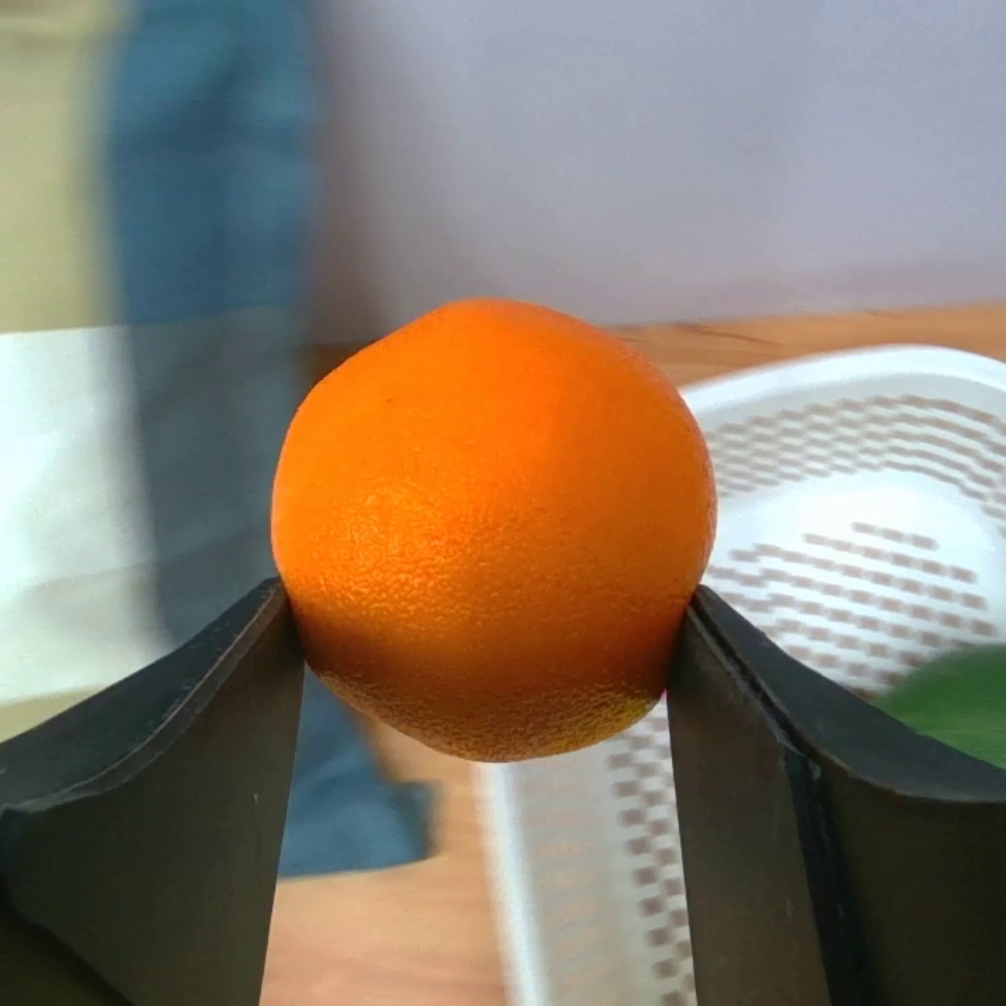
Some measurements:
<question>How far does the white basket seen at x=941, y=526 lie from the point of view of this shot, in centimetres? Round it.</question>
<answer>38 cm</answer>
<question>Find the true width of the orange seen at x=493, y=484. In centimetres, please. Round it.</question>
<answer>6 cm</answer>
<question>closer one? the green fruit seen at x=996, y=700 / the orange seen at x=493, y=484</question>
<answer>The orange</answer>
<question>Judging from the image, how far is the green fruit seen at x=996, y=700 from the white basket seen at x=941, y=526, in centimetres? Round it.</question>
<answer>10 cm</answer>
